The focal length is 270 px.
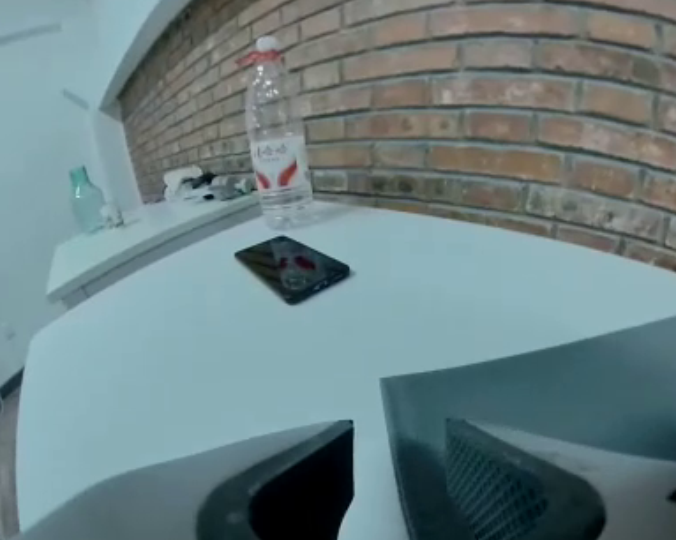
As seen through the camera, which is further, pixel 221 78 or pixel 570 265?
pixel 221 78

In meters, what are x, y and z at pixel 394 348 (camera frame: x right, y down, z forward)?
(0.040, 0.057, 0.184)

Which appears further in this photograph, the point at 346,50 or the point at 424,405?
the point at 346,50

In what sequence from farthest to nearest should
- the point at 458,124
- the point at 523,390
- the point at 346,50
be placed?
the point at 346,50 > the point at 458,124 > the point at 523,390

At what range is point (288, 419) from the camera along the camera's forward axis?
0.482 feet

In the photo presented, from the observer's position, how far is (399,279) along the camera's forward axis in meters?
0.27

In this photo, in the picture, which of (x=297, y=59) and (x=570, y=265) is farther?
(x=297, y=59)

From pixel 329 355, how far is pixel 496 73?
1.544ft

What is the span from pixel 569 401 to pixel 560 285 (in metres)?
0.15

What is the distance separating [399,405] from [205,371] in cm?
14.9

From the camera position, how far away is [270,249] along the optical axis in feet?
1.20

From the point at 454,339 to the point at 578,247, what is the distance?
0.922 ft

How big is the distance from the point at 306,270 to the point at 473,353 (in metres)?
0.20

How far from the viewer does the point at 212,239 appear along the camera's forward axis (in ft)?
1.60

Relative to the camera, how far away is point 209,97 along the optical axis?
0.81 meters

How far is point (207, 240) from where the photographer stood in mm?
486

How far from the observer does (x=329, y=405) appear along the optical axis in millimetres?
151

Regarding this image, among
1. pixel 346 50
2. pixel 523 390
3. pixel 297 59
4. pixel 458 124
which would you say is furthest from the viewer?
pixel 297 59

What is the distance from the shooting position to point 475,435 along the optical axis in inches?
3.16

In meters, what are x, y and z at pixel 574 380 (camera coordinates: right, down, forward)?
(0.150, 0.070, 0.119)

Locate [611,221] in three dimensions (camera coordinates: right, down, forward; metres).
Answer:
(0.425, -0.091, 0.285)

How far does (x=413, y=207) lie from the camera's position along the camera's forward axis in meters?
0.52

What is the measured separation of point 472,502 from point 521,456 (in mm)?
45
